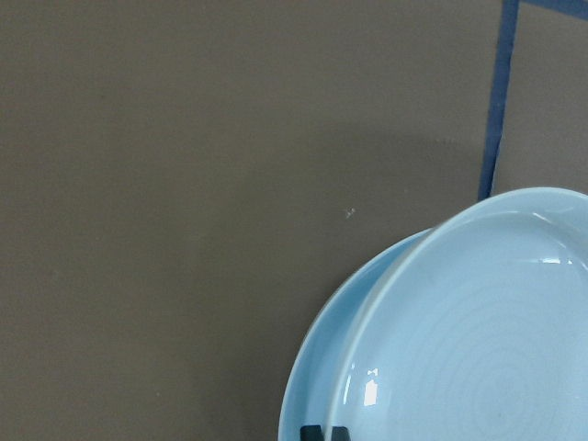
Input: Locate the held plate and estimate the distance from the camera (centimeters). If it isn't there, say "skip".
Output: 487,341, 16.7 cm
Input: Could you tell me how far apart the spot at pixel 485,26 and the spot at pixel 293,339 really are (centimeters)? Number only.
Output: 17.8
